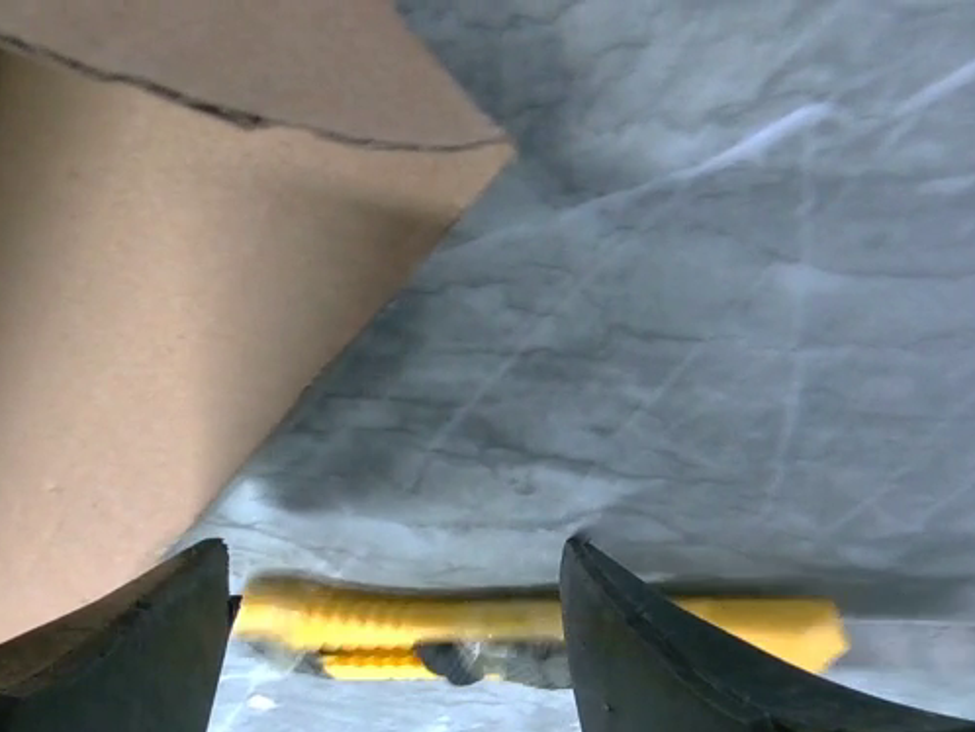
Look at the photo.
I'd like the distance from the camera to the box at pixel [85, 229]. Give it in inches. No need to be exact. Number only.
4

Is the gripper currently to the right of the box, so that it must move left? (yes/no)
Yes

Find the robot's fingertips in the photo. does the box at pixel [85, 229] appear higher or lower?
Higher

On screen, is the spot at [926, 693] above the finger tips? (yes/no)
No

